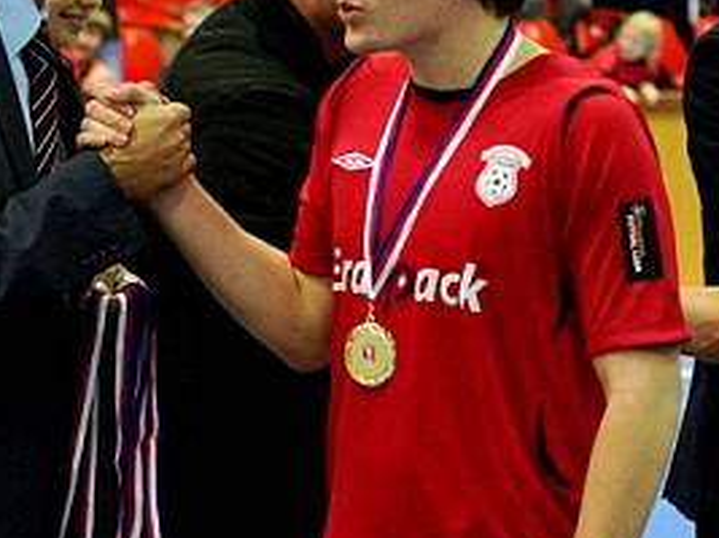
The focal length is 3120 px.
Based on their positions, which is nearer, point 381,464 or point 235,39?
point 381,464

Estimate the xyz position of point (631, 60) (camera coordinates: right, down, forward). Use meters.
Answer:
(1.81, -1.39, 20.62)

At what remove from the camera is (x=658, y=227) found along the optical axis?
417 cm

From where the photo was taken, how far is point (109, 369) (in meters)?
4.46

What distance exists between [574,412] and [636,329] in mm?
182

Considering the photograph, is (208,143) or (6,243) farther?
(208,143)

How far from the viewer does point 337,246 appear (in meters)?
4.36

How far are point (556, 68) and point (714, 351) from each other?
3.49ft

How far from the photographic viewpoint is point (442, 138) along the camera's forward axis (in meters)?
4.26

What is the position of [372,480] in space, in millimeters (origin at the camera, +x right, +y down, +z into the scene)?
(19, 289, 4273)

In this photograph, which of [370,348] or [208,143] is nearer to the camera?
[370,348]

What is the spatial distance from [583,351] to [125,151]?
677 millimetres

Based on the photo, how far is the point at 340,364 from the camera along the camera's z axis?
4.36 m

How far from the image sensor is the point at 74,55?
16657 mm

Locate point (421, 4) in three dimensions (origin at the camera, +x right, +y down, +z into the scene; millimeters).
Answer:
(84, -360, 4218)

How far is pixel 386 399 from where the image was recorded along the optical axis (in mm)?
4266

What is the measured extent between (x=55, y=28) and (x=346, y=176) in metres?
2.00

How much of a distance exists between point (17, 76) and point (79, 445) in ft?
1.78

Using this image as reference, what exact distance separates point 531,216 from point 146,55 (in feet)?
54.4

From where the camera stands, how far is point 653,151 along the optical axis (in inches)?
167

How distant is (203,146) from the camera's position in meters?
5.09
